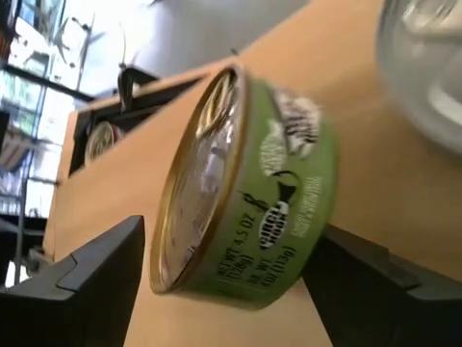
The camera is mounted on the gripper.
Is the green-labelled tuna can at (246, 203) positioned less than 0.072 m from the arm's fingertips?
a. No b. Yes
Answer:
b.
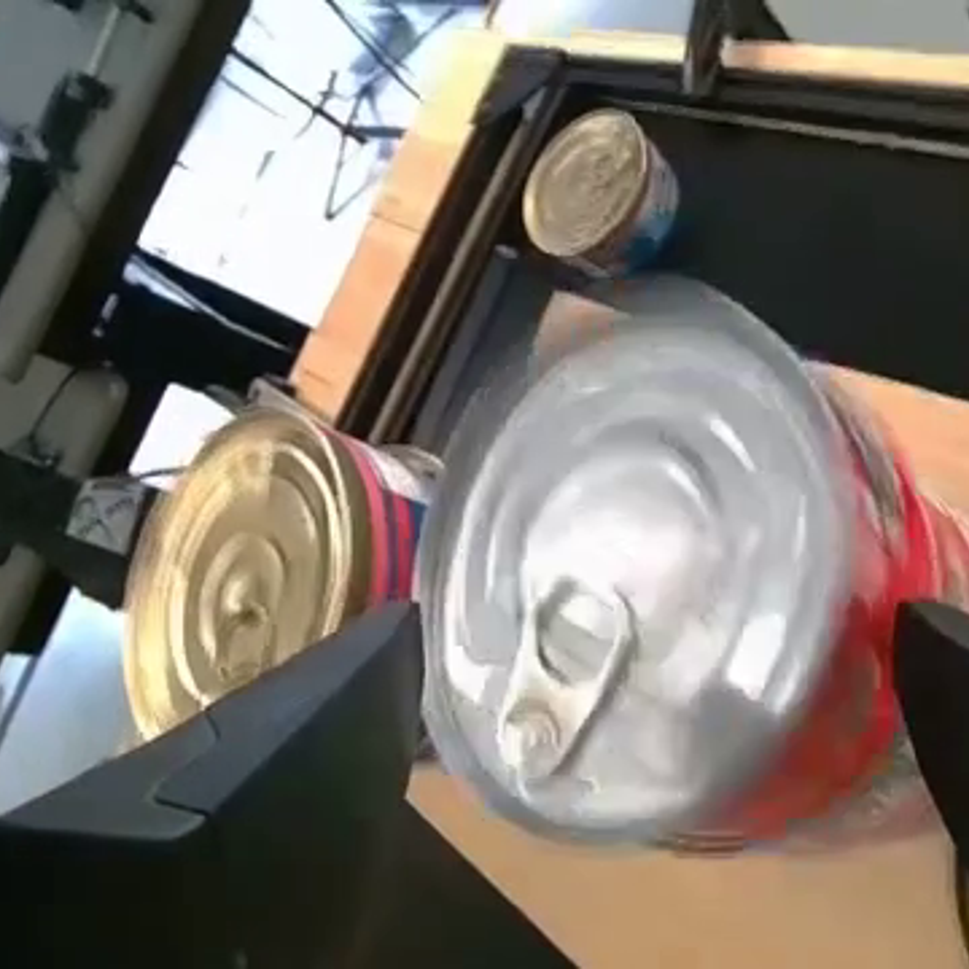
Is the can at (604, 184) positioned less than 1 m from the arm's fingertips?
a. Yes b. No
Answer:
a.
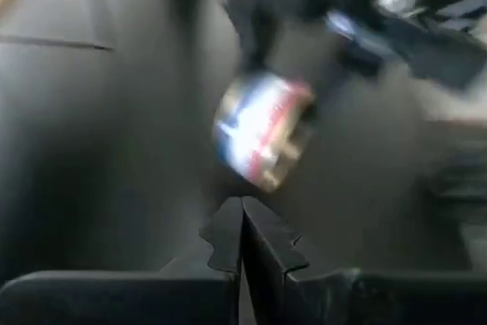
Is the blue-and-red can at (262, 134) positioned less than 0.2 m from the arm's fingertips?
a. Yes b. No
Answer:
a.
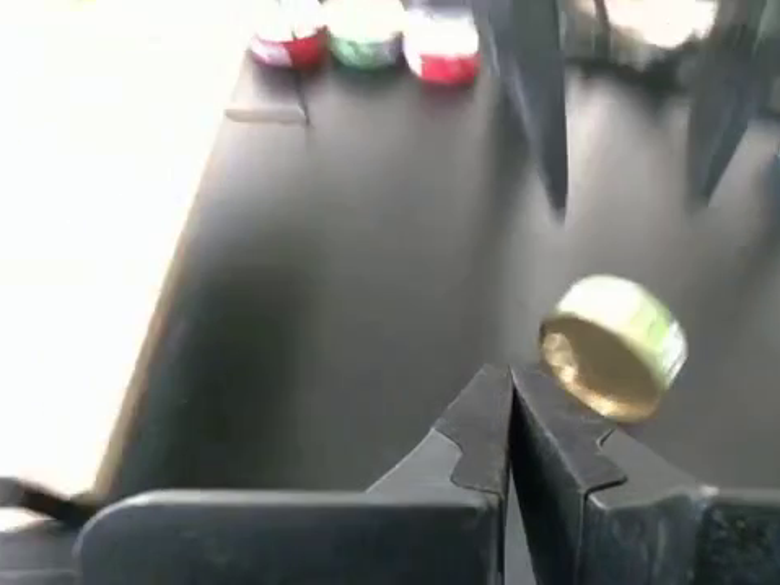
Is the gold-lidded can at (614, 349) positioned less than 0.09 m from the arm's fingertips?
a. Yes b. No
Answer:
b.
